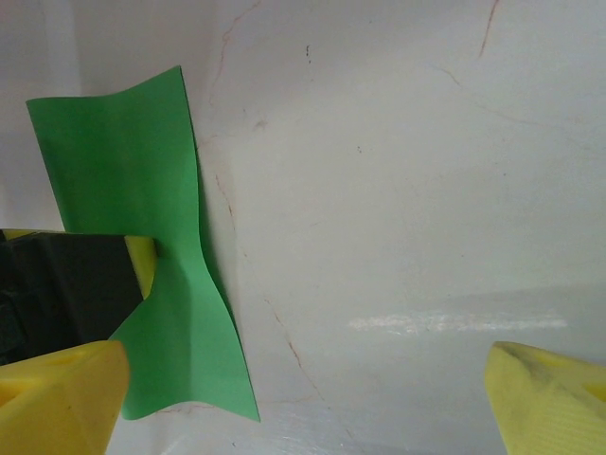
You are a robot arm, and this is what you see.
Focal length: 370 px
I wonder if the paper seen at (122, 161) is further away from the camera than the surface at (15, 300). Reply YES or NO. Answer: YES.
Between the surface at (212, 355) and the surface at (377, 426), what's closest to the camera? Answer: The surface at (377, 426).
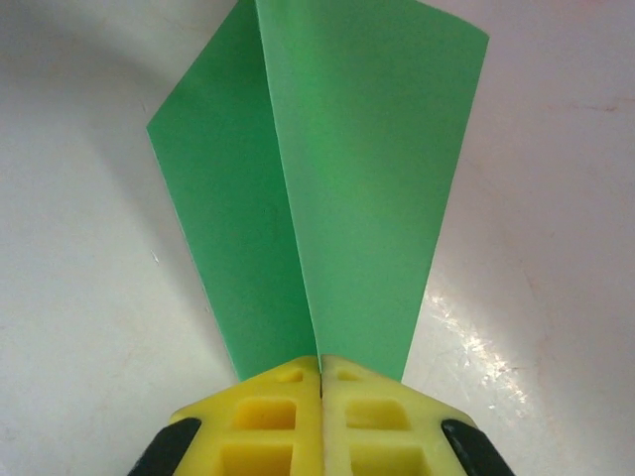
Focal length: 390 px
I wonder if the surface at (422, 403) is further away from the camera than the paper seen at (366, 178). Reply YES or NO. Answer: NO.
Between the surface at (585, 225) and the surface at (493, 42), what's closest to the camera? Answer: The surface at (585, 225).
